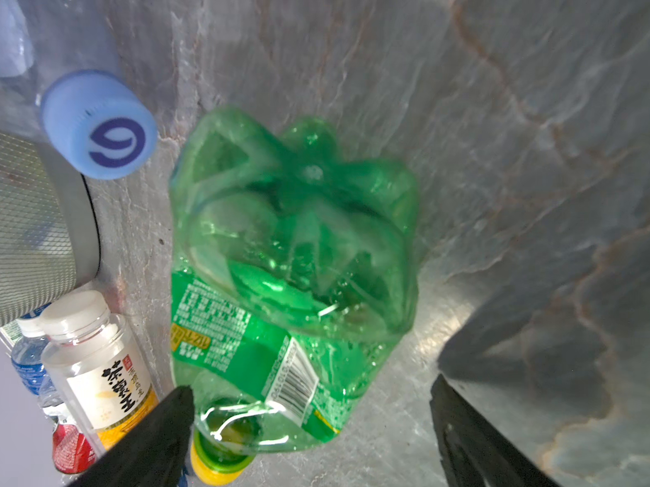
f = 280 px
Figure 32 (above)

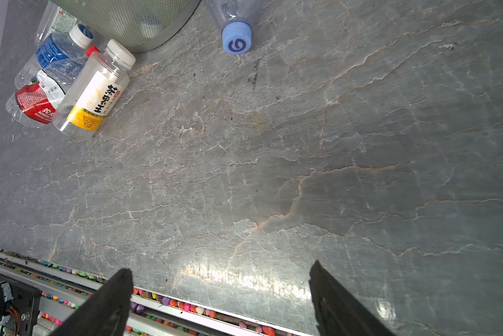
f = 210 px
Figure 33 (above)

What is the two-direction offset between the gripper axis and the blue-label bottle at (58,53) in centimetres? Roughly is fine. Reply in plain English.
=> Adjust 26 centimetres to the left and 8 centimetres up.
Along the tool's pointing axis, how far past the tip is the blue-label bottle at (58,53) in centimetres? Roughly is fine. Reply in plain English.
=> Looks like 32 centimetres.
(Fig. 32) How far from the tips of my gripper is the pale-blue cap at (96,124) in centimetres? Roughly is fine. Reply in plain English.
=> The gap is 11 centimetres.
